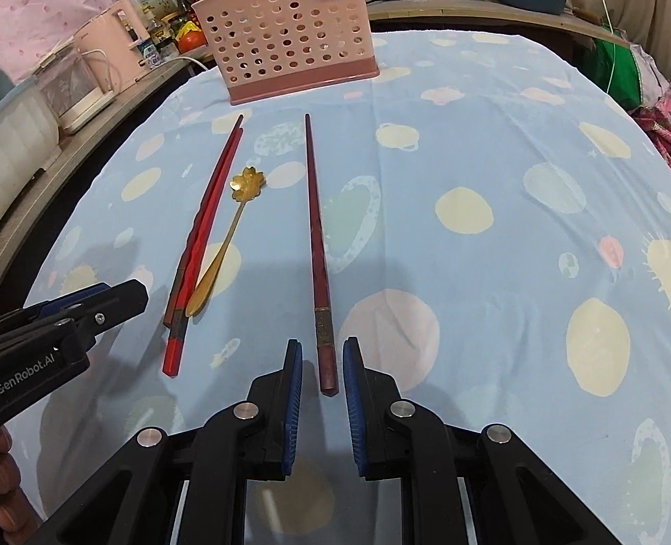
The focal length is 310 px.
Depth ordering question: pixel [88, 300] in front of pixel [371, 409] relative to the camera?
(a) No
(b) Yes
(a) No
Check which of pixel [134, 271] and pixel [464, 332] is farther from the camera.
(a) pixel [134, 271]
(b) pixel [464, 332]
(a) pixel [134, 271]
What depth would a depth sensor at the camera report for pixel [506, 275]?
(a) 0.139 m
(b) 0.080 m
(a) 0.139 m
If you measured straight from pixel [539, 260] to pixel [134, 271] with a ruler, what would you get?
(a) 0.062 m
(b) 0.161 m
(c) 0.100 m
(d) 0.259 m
(d) 0.259 m
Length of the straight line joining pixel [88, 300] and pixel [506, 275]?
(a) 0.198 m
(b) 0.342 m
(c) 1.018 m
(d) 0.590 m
(a) 0.198 m
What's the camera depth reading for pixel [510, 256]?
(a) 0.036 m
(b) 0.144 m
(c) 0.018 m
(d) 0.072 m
(b) 0.144 m
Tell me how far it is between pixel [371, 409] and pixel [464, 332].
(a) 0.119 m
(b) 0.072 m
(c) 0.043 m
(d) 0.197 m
(b) 0.072 m
